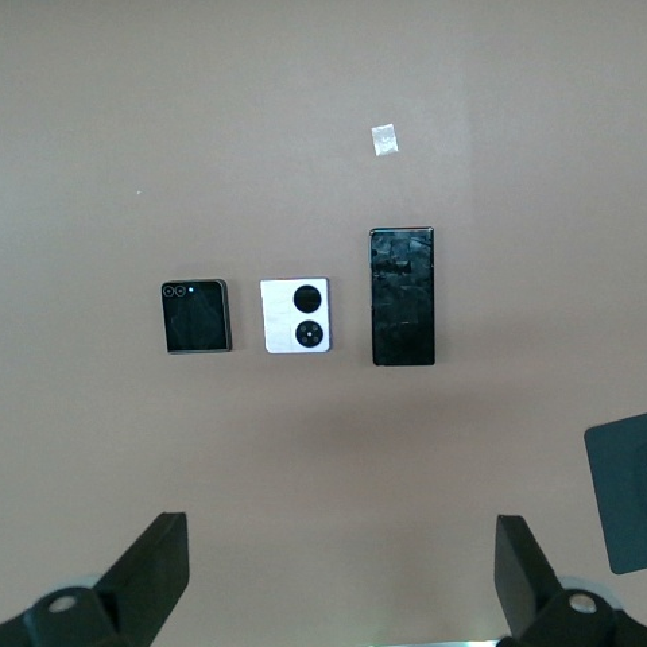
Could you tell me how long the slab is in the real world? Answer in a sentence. In the real world, the longest dimension of the slab is about 0.154 metres.
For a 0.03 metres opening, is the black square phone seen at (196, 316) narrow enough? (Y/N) N
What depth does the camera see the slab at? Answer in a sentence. Looking through the camera, the slab is about 0.588 metres away.
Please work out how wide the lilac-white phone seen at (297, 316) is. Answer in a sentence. A grasp on the lilac-white phone seen at (297, 316) requires a jaw opening of about 0.076 metres.
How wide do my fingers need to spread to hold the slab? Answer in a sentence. In reality, the slab is 0.070 metres wide.
